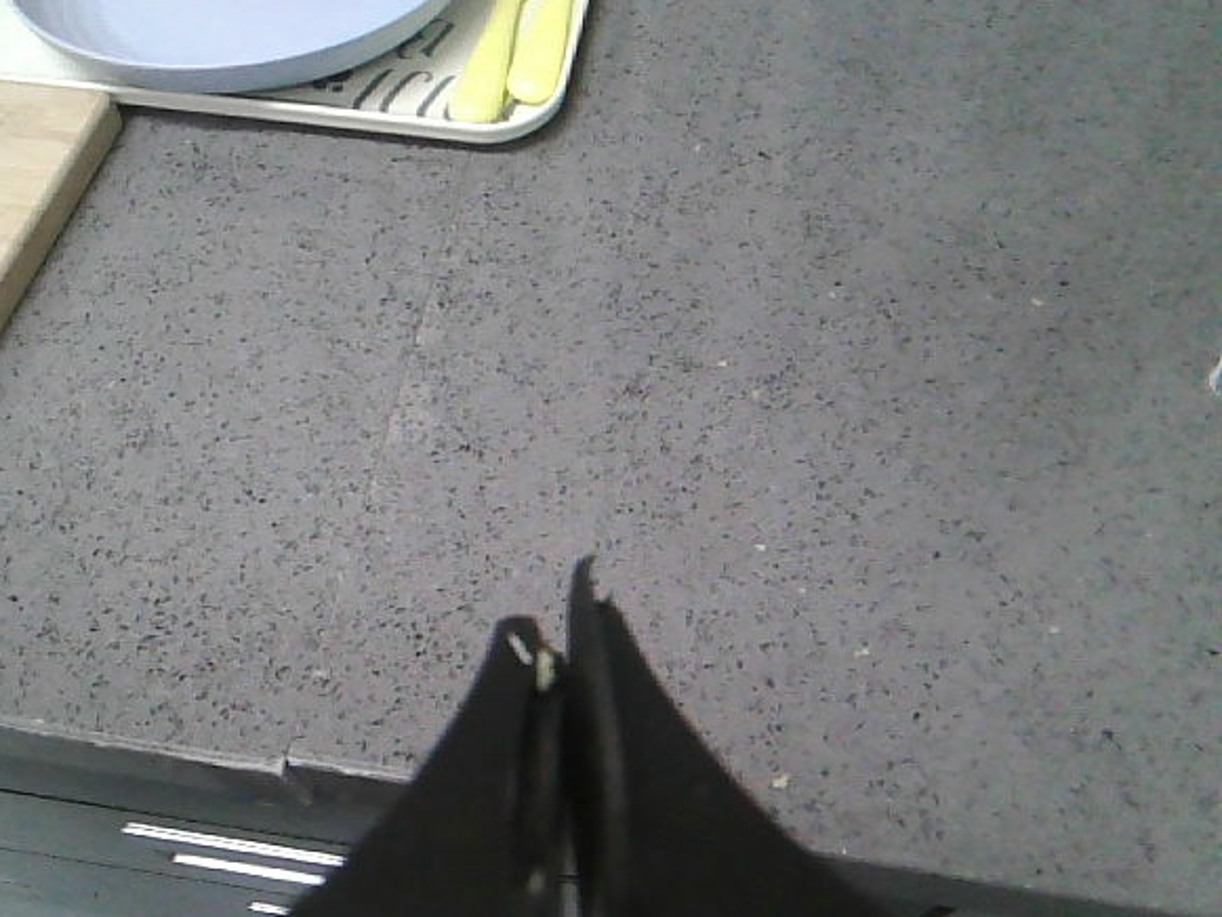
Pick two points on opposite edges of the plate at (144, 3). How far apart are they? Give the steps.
Real size ≈ 18.6 cm
Opposite edges: (17, 10), (440, 10)
Size in the image = 440 - 17 = 423 px
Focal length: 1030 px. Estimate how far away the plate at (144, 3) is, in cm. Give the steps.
Distance from the camera = focal length · real size / size in the image = 1030 · 18.6 / 423 = 45.3 cm
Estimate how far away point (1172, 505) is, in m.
0.336
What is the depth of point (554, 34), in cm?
46.9
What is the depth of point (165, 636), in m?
0.322
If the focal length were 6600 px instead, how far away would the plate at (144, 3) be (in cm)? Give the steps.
Distance from the camera = focal length · real size / size in the image = 6600 · 18.6 / 423 = 290.2 cm
